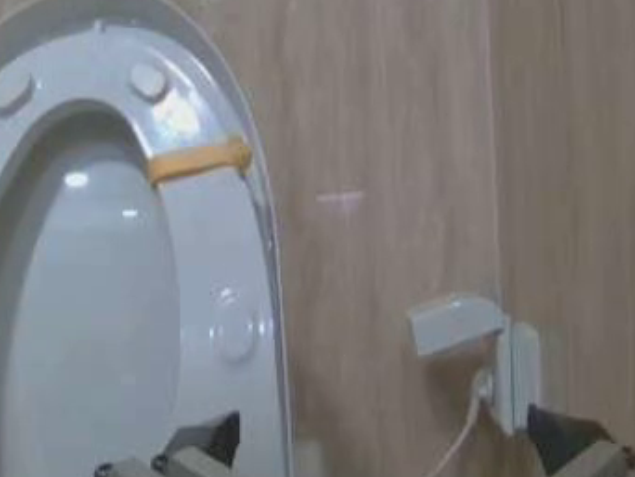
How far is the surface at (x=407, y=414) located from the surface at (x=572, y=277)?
11.8 inches
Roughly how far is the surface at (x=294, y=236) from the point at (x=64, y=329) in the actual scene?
13.8 inches
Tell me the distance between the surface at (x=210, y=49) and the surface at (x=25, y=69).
7.1 inches
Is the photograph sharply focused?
No, the image is somewhat soft and blurry throughout.
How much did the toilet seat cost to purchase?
The price of the toilet seat cannot be determined from the photograph.
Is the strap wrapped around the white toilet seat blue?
No, it is orange-yellow.
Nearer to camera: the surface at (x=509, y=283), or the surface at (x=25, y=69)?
The surface at (x=25, y=69)
